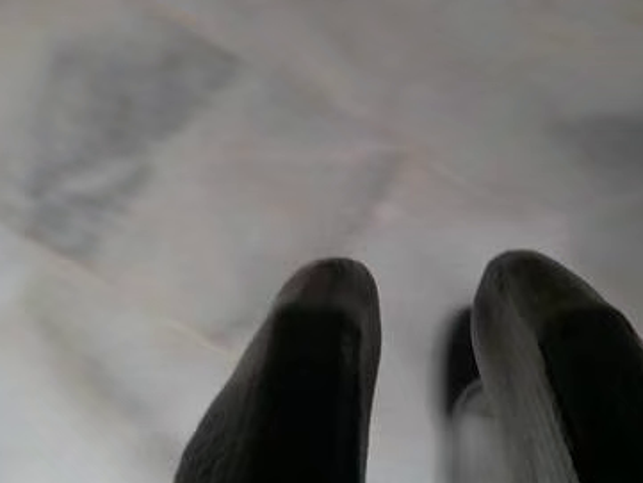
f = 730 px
Guess how far the surface at (184,353) is from the lens. Answer: 0.696 m
distance camera the surface at (333,91) Answer: 0.699 m
Tell me how far it is between the surface at (333,91) and the surface at (184,353). Answer: 0.283 m
Quick one: depth of the surface at (444,180)? Answer: 0.676 m
distance from the surface at (155,409) to the surface at (444,180)? Answer: 0.343 m
Camera-to-surface at (211,104) range? Answer: 0.722 m
